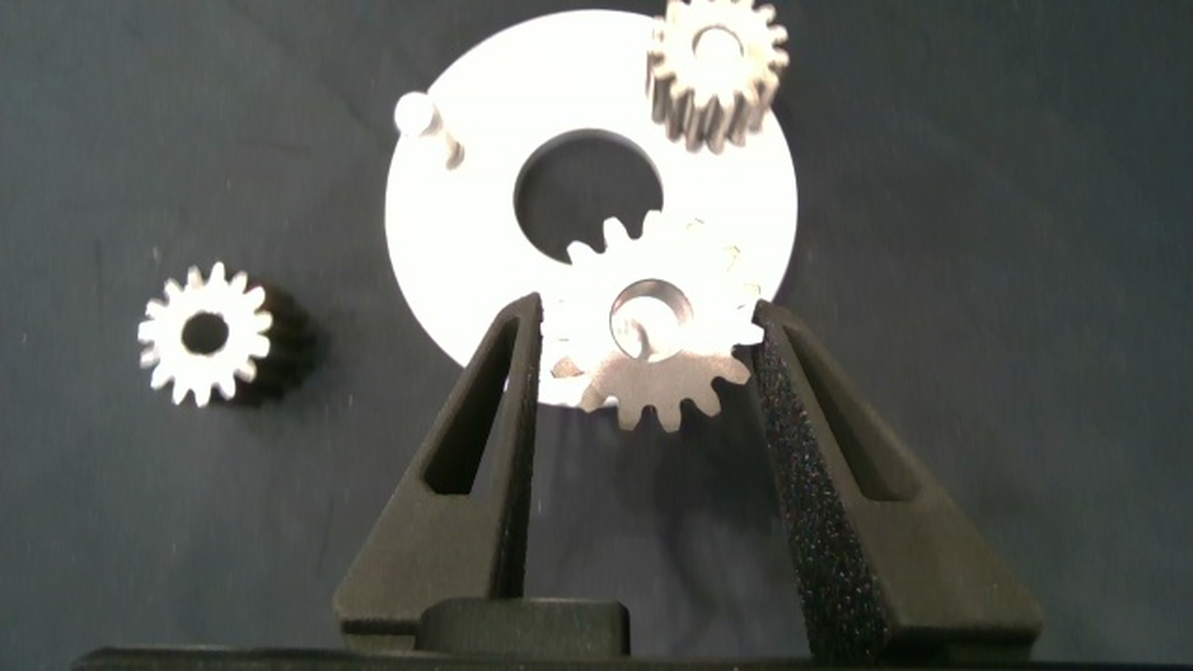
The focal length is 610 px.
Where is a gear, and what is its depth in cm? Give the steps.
Location: (718, 58)
Edge pixels: (647, 76), (780, 76)
Apparent span = 780 - 647 = 133 px
Real span: about 3.9 cm
Distance = focal length * real span / apparent span = 610 * 3.9 / 133 = 17.9 cm
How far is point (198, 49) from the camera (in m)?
0.225
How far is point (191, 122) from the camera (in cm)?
22.0
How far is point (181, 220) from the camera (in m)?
0.214
